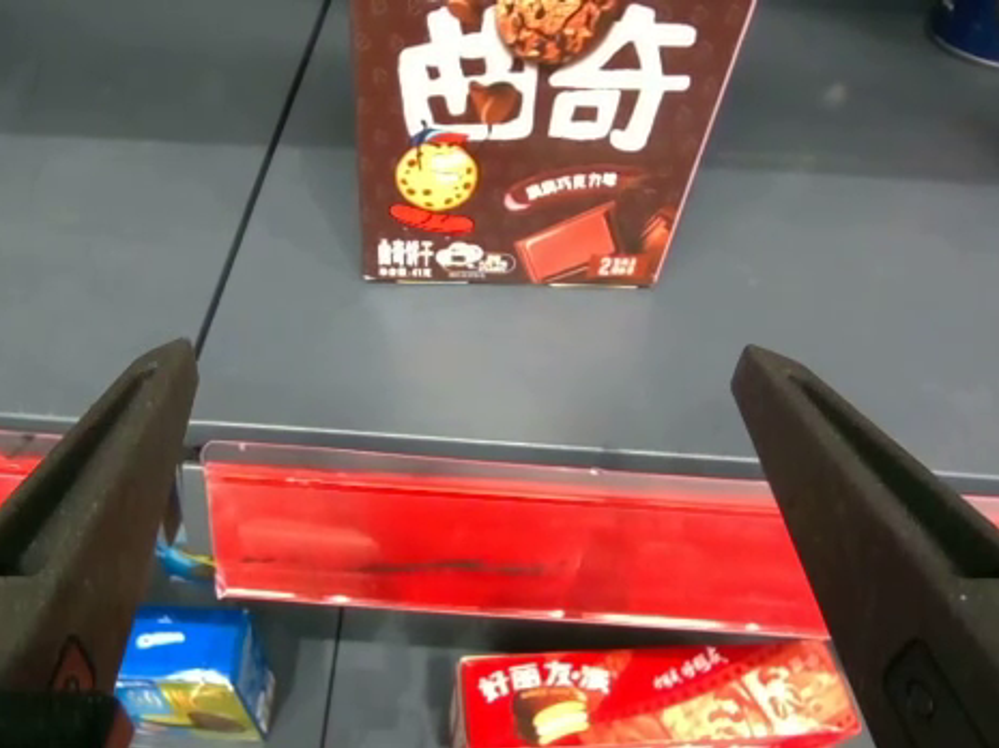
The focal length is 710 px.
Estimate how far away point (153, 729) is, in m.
0.487
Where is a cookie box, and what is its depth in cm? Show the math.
Location: (542, 140)
Opposite edges: (357, 144), (705, 144)
Size in the image = 705 - 357 = 348 px
Physical size ≈ 8.8 cm
Distance from the camera = focal length · physical size / size in the image = 710 · 8.8 / 348 = 18.0 cm
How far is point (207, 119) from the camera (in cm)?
27.3
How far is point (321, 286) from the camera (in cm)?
21.7
